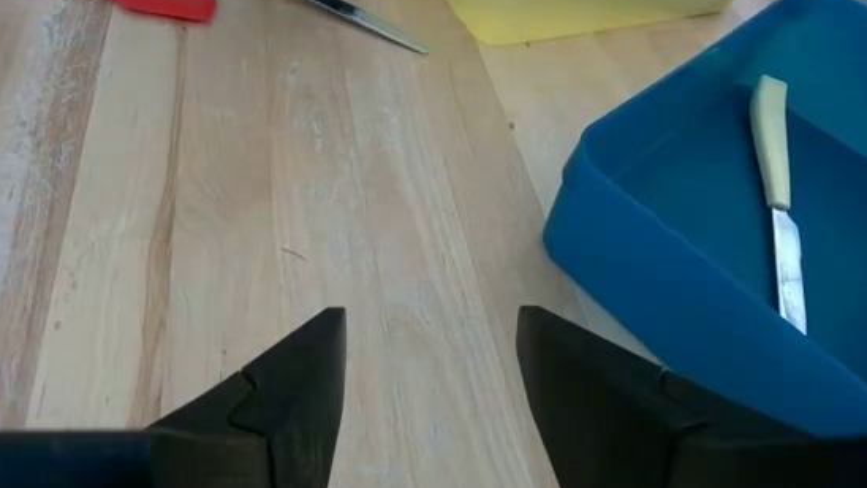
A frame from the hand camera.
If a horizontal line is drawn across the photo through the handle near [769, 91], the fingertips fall below it.
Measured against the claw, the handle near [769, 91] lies right.
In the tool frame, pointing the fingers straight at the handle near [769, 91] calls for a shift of 0.25 metres right and 0.03 metres up.
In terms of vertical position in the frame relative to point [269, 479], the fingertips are further up.
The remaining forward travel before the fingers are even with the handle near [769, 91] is 0.26 metres.
